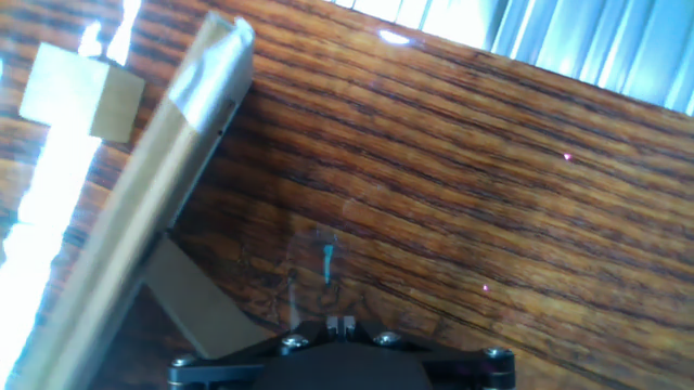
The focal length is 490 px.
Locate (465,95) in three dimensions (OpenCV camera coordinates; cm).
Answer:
(10.0, -8.2, 42.5)

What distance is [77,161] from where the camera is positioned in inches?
17.27

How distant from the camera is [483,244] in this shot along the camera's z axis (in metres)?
0.427

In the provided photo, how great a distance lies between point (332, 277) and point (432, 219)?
10.2 centimetres

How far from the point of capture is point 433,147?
16.82 inches

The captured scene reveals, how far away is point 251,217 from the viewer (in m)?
0.435

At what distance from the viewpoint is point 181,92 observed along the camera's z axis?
0.590 ft

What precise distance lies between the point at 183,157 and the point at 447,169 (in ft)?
0.932

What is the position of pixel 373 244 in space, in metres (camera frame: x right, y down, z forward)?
(0.021, 0.047, 0.432)

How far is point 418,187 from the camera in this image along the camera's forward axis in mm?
429

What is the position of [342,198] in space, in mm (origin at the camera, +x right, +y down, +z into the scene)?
(-7, 7, 432)

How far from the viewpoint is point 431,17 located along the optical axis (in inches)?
16.76

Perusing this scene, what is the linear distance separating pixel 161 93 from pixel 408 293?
0.920ft

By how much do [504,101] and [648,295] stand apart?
0.208 metres

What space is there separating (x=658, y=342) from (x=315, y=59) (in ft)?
1.264

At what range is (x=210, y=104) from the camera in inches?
7.18

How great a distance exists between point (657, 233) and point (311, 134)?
12.19 inches

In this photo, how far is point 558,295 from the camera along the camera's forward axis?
42.5 centimetres
